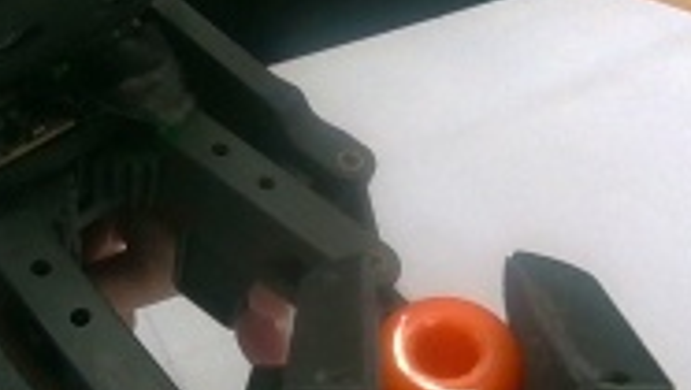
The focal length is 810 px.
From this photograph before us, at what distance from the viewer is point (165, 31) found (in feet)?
0.51

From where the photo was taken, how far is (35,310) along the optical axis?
11.8 cm

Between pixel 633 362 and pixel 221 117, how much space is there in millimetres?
104

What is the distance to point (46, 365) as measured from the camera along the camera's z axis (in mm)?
121

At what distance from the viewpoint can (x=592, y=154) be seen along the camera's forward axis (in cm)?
38.5

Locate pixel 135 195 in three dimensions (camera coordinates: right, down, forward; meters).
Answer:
(-0.039, 0.000, 0.151)

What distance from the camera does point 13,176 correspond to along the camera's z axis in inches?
5.14

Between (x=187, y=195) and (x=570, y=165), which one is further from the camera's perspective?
(x=570, y=165)

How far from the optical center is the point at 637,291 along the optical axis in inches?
11.54

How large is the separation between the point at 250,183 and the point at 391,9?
67.9 cm

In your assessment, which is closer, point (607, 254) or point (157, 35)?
point (157, 35)

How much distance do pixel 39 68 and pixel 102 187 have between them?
0.92 inches

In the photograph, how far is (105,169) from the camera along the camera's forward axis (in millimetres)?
146

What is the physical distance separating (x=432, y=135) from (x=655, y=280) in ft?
0.51

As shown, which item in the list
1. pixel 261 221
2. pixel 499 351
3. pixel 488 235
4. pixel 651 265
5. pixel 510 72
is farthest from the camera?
pixel 510 72

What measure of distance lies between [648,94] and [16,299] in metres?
0.38

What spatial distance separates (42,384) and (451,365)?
2.61 inches

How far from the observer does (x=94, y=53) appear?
145 millimetres

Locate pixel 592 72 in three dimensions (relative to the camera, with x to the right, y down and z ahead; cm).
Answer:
(14.0, -6.9, 46.2)

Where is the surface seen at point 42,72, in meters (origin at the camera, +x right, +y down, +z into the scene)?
(-0.051, -0.020, 0.140)

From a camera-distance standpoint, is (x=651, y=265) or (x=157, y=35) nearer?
(x=157, y=35)

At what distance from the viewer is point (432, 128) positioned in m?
0.43

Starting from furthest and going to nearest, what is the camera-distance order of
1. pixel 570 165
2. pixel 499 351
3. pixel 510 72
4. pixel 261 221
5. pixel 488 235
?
pixel 510 72 > pixel 570 165 > pixel 488 235 > pixel 261 221 > pixel 499 351
